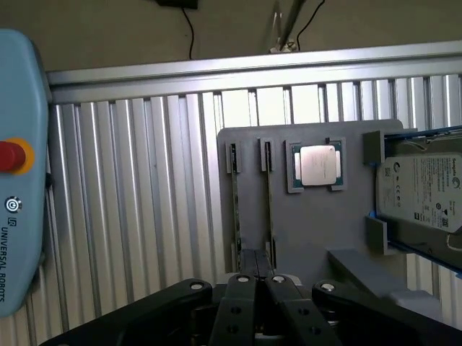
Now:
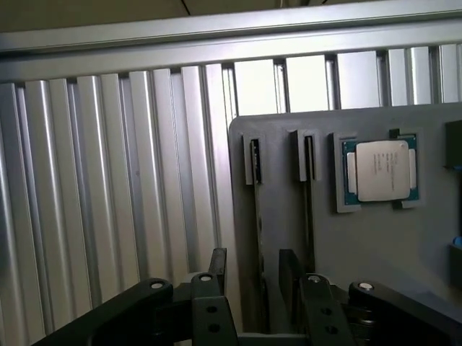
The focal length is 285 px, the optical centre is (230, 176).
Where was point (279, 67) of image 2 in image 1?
[253, 94]
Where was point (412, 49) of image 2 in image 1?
[342, 83]
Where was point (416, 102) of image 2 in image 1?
[344, 119]
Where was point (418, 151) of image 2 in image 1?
[342, 152]
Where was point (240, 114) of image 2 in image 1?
[225, 126]
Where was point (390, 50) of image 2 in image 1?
[327, 84]
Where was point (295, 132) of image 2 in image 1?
[259, 139]
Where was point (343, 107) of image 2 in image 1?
[294, 122]
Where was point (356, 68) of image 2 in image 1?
[304, 96]
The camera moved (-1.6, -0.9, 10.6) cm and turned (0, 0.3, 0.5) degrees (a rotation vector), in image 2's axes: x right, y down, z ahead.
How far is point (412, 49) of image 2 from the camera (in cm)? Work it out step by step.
In image 1: (342, 83)
Lens distortion: small
With the camera's turn undone = (342, 83) rotated by (0, -0.3, -0.5) degrees = (339, 82)
Shift in x = 339 - 412 = -73 px
Pixels from centre = 339 - 230 = 109 px
Depth = (focal length * move right - pixels from centre * move ahead) / shift = (285 * (-1.6) - 109 * 10.6) / (-73) = (-456 - 1155.4) / (-73) = -1611.4 / (-73) = 22.1 cm
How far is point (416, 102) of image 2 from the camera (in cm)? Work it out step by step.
In image 1: (344, 119)
Lens distortion: small
With the camera's turn undone = (344, 119) rotated by (0, -0.3, -0.5) degrees = (342, 118)
Shift in x = 342 - 416 = -74 px
Pixels from centre = 342 - 230 = 112 px
Depth = (focal length * move right - pixels from centre * move ahead) / shift = (285 * (-1.6) - 112 * 10.6) / (-74) = (-456 - 1187.2) / (-74) = -1643.2 / (-74) = 22.2 cm
